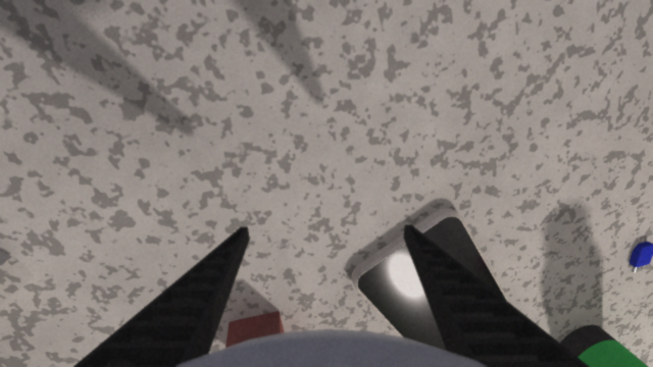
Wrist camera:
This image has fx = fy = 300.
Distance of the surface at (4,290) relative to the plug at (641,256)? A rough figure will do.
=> The distance is about 40 cm.
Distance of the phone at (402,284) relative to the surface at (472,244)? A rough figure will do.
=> The distance is about 5 cm.
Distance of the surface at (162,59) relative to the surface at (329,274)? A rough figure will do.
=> The distance is about 14 cm.
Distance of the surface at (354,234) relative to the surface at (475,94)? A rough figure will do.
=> The distance is about 10 cm.
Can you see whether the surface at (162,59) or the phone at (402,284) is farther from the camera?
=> The phone at (402,284) is more distant.
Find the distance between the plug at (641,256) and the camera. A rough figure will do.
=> Approximately 22 cm.
